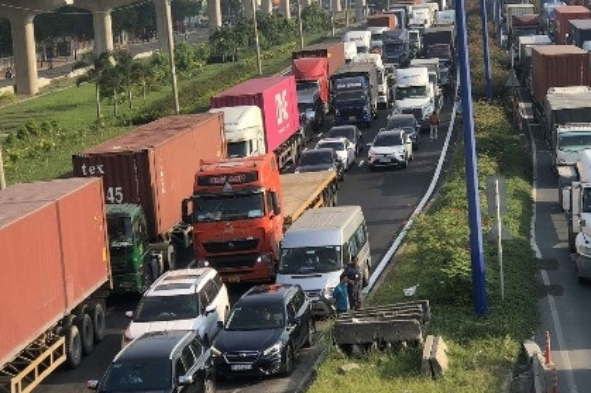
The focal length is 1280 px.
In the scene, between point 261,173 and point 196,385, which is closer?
point 196,385

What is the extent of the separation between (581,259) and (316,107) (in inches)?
1236

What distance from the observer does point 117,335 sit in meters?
26.7

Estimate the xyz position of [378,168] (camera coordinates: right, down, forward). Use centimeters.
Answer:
(299, -101, 4603)

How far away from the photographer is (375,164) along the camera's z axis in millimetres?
45714

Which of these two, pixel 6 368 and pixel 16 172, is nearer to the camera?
pixel 6 368

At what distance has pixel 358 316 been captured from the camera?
23118 mm

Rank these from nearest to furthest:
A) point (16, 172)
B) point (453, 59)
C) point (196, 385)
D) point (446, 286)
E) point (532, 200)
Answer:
point (196, 385) < point (446, 286) < point (532, 200) < point (16, 172) < point (453, 59)

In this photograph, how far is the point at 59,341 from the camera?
2324 centimetres

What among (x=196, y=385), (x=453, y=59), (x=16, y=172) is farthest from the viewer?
(x=453, y=59)

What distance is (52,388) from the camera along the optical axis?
23.3 metres

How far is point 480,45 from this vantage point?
242 ft

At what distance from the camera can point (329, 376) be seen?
817 inches

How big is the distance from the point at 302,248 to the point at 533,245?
7433 mm

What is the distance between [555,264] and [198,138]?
1107cm

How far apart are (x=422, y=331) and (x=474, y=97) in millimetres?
36665

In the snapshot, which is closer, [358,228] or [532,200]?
[358,228]

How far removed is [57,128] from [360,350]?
38.4m

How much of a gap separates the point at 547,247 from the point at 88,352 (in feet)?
39.9

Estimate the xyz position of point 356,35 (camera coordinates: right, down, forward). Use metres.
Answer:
(3.76, -9.97, 79.36)

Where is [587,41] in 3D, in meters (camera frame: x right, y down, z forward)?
(15.44, -8.20, 67.15)

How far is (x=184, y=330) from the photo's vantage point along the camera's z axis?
848 inches

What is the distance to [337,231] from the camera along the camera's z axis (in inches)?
1070
